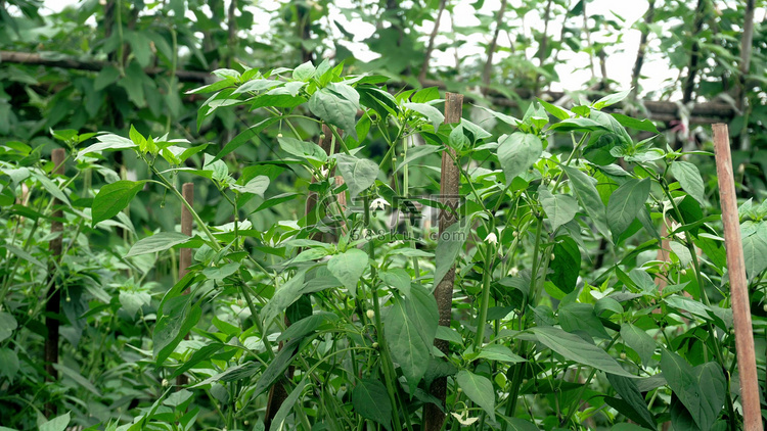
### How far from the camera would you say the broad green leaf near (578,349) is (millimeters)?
1196 mm

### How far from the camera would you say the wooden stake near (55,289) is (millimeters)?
1847 mm

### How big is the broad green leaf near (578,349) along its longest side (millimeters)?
151 mm

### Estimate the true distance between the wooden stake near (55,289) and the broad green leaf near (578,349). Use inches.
44.4 in

